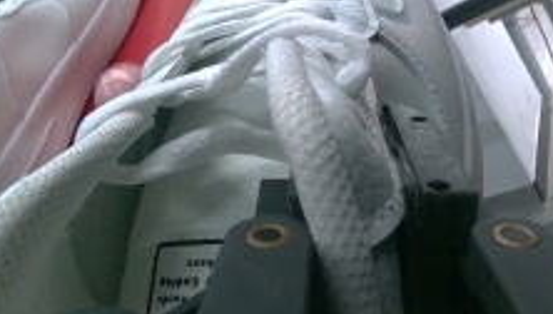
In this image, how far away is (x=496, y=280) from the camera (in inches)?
2.62

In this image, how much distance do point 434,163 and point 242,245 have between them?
0.03 m

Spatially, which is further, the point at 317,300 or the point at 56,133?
the point at 56,133

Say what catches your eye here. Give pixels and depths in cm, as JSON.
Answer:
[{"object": "white sneaker", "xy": [11, 105], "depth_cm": 38.3}]

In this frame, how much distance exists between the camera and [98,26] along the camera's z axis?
434mm

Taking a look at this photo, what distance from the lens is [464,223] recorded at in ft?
0.26

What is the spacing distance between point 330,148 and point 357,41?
50 millimetres

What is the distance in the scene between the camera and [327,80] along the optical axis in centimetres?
10.2

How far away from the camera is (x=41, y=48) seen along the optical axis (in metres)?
0.40

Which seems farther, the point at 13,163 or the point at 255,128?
the point at 13,163

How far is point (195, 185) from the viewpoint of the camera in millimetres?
145

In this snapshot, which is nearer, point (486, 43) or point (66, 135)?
point (66, 135)

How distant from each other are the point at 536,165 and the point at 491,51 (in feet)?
1.45

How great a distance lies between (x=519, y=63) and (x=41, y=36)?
84.91 inches

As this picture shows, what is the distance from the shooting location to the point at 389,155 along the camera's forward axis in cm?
9.3

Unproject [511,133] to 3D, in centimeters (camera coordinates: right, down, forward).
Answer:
(79.2, -8.0, 176.7)

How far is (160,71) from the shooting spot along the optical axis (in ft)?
0.47

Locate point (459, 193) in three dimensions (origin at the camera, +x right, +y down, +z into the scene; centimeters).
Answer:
(2.6, 0.5, 7.7)
